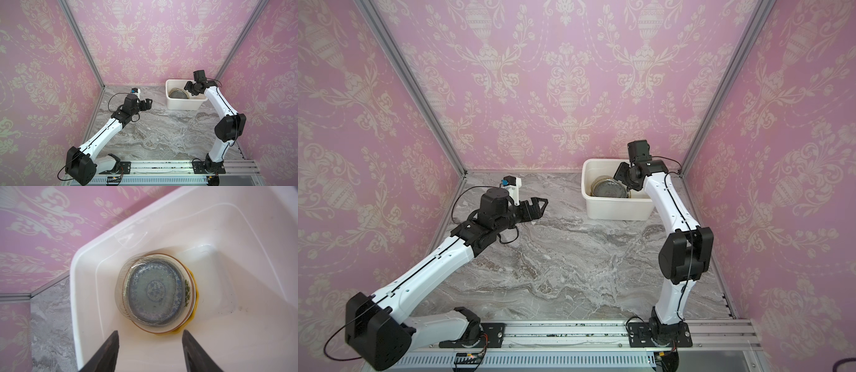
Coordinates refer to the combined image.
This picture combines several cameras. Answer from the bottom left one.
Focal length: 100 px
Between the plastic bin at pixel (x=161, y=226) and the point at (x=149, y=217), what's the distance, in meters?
I'd say 0.034 m.
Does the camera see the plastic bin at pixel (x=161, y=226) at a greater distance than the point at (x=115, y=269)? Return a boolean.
false
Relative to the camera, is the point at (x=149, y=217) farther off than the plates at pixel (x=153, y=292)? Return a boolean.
false
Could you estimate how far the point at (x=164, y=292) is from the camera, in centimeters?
That's 26.3 cm.
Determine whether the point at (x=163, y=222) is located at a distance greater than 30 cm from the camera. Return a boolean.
false
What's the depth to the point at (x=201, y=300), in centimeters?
I'd say 27.8 cm.
